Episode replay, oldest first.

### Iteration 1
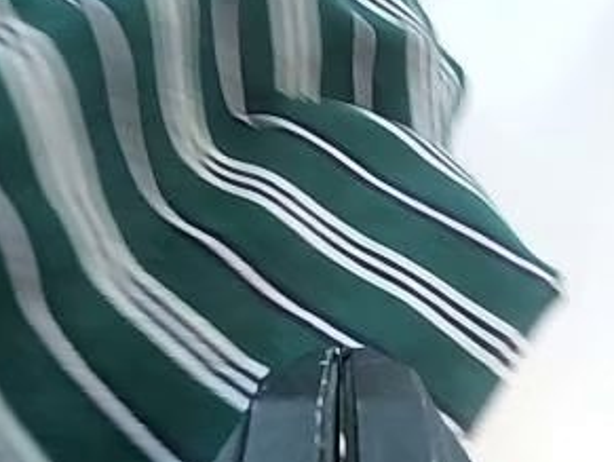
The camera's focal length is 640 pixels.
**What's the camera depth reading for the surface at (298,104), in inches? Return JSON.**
{"answer_in": 6.5}

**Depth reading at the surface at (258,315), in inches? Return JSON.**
{"answer_in": 4.9}


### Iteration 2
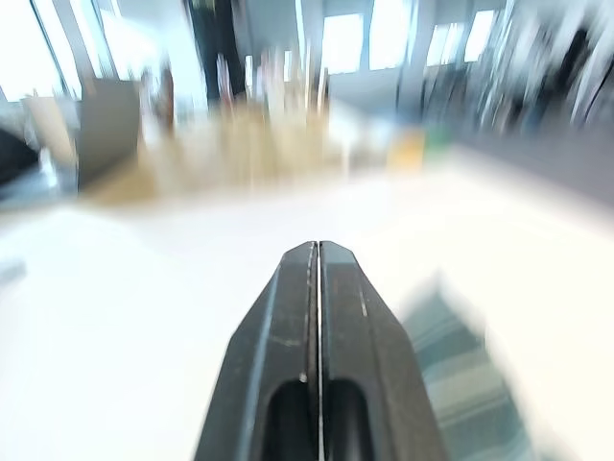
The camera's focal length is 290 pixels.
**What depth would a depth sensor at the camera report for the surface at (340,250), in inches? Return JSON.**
{"answer_in": 3.3}

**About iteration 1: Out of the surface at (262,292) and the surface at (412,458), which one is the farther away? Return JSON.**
{"answer": "surface at (262,292)"}

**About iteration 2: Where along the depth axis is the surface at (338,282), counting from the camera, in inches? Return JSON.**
{"answer_in": 2.8}

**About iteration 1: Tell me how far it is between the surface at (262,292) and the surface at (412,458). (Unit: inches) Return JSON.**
{"answer_in": 2.7}

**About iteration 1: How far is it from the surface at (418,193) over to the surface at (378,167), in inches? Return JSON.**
{"answer_in": 0.4}

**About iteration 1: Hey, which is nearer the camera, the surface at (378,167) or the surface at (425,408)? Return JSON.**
{"answer": "surface at (425,408)"}

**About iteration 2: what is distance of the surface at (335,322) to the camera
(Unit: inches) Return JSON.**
{"answer_in": 2.4}

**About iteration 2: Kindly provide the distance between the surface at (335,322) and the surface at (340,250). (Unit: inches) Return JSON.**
{"answer_in": 1.1}

